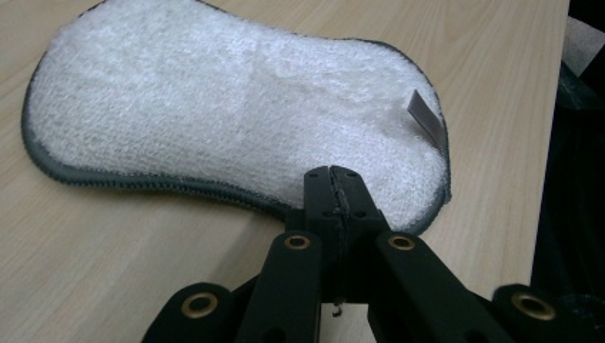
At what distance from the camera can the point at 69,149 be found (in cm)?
11.3

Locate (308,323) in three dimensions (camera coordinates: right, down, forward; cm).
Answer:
(0.1, 2.4, 4.8)

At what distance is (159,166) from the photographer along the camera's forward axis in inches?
4.54

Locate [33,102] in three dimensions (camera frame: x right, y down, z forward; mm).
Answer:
(-103, -27, 117)

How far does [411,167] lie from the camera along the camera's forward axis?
0.123 meters

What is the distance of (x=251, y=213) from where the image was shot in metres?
0.122

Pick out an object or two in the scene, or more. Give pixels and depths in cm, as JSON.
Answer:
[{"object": "small pale tag", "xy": [427, 119], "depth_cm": 12.7}]

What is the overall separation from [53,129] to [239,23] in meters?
0.089

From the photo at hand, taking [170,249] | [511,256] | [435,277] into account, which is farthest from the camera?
[511,256]

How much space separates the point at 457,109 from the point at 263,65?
0.344 ft

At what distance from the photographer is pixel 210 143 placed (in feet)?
0.394

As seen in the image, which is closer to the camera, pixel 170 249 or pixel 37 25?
pixel 170 249

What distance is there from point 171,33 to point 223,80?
0.105ft

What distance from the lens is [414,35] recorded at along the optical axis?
18.6cm

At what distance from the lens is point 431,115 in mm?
130

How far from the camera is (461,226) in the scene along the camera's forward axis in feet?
0.446

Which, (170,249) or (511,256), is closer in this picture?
(170,249)
